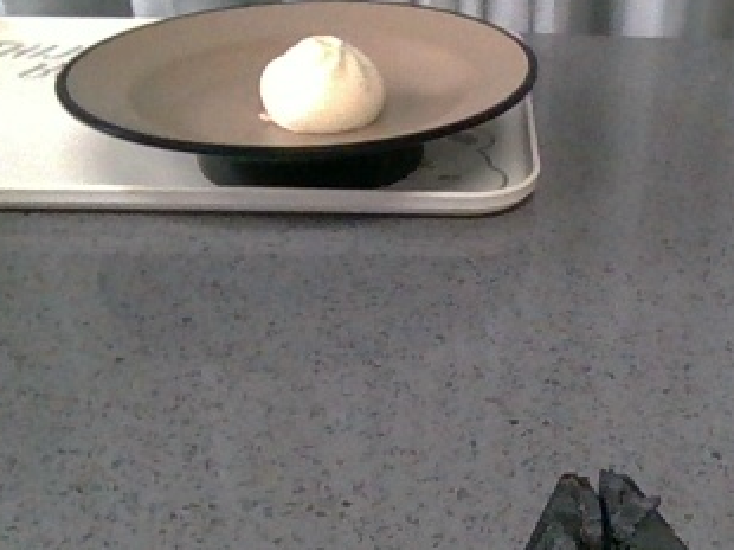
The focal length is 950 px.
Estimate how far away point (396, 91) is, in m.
0.500
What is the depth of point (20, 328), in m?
0.350
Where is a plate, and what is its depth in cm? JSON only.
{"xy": [171, 84], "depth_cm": 48.5}
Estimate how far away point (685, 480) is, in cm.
28.6
